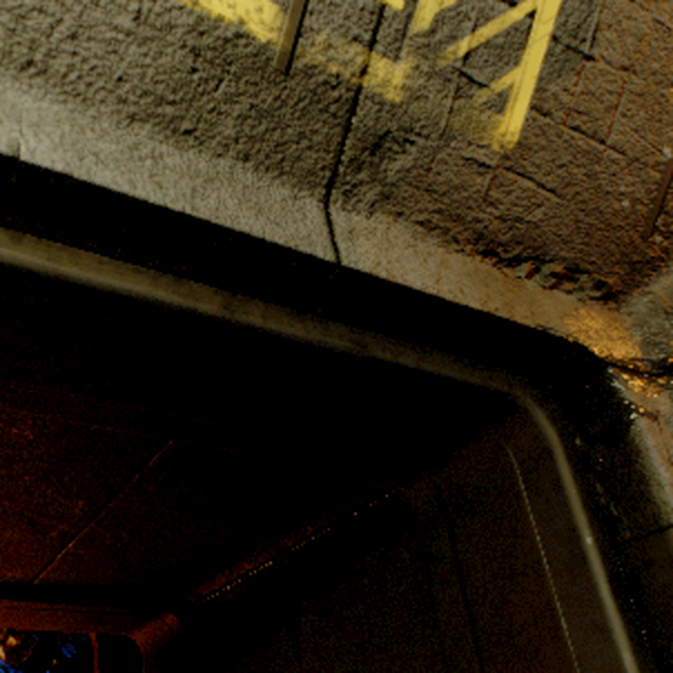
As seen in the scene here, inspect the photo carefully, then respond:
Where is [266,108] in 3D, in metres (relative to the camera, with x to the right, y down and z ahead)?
(-0.10, -0.30, 0.96)

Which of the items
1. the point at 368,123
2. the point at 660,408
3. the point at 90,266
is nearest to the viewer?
the point at 90,266

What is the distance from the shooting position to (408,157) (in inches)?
43.2

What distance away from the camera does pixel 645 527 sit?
1154mm

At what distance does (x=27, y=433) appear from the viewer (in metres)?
1.22

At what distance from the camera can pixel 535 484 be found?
4.15ft

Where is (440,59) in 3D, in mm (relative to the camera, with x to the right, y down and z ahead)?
(137, -396, 1098)

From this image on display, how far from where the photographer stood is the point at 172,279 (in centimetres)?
93

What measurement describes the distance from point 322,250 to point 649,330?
0.69 m

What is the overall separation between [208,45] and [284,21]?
0.11 metres

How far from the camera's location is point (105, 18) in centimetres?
84

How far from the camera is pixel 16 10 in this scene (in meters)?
0.78

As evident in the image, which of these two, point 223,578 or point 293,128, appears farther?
point 223,578

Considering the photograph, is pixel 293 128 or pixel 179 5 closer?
pixel 179 5

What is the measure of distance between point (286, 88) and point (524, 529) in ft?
2.67

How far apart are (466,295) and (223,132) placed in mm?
436

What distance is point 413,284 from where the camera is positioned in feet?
3.46

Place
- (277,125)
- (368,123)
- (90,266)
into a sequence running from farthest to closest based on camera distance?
(368,123)
(277,125)
(90,266)

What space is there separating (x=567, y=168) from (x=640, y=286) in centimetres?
29

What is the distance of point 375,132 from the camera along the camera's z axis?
1060 millimetres

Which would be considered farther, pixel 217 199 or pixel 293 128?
pixel 293 128

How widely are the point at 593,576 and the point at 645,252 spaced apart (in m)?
0.59

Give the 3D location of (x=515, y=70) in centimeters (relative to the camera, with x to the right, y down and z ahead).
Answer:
(26, -40, 117)
